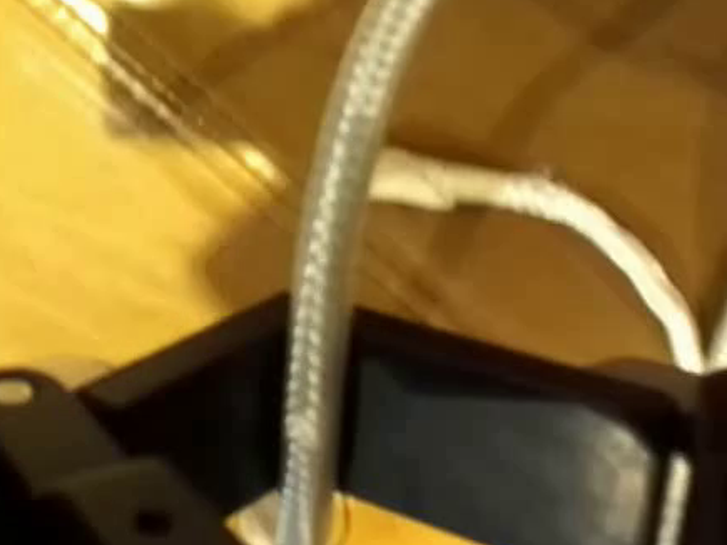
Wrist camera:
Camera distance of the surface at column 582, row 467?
About 11.0 centimetres.

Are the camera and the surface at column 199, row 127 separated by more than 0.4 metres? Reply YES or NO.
NO.

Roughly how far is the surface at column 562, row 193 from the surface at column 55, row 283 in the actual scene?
About 11.7 centimetres.

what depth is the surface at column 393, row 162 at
About 26.9 centimetres.

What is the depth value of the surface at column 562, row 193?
About 27.1 centimetres.

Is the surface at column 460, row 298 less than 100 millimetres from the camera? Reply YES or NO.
NO.

